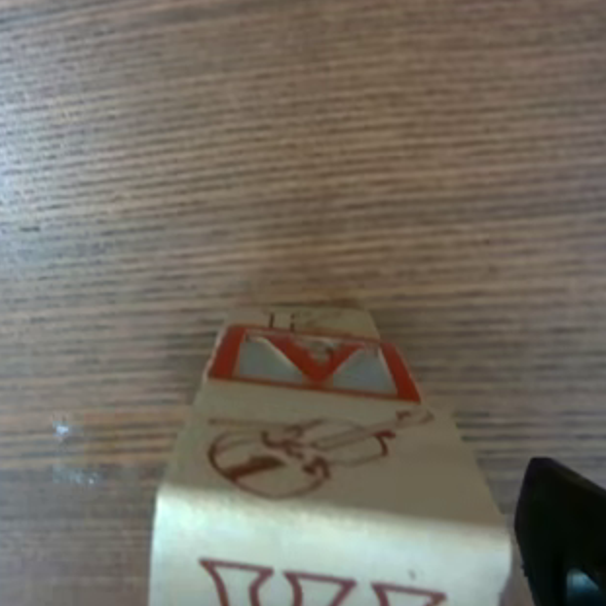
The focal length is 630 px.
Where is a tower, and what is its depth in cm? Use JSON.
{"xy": [308, 493], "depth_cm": 5.7}
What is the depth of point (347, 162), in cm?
13.6
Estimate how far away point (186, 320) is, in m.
0.146
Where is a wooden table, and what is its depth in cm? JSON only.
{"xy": [396, 141], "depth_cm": 13.4}
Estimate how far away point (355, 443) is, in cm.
6.7
